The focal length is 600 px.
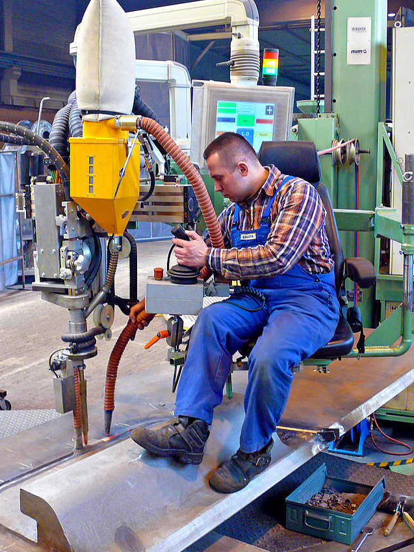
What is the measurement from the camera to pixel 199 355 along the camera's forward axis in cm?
224

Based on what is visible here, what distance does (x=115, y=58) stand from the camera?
199cm

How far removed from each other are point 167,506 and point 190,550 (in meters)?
0.23

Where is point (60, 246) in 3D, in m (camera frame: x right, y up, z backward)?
(-0.51, 0.10, -2.08)

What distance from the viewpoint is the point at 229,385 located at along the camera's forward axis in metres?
2.86

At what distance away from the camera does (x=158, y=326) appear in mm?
6788

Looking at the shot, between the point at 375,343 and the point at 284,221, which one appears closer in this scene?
the point at 284,221

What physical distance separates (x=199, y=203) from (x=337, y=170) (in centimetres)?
210

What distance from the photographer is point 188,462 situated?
7.07ft

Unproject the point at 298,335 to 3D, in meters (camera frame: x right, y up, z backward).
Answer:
(0.34, -0.22, -2.24)

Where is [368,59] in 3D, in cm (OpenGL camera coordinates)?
(104, 139, -385)

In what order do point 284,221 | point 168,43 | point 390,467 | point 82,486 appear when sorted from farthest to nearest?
point 168,43 → point 390,467 → point 284,221 → point 82,486

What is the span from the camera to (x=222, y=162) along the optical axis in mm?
2432

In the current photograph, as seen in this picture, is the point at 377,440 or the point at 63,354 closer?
the point at 63,354

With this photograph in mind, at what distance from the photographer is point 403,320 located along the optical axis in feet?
9.57

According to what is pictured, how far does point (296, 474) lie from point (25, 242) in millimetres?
5930

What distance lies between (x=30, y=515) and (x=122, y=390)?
129 cm

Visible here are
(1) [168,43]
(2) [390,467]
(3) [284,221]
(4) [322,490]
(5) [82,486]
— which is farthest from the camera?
(1) [168,43]

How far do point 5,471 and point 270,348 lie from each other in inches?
43.8

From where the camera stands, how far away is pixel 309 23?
511 inches

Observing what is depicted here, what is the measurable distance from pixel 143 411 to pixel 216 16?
2742mm

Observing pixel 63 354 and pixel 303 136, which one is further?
pixel 303 136

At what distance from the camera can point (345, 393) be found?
2.96 meters
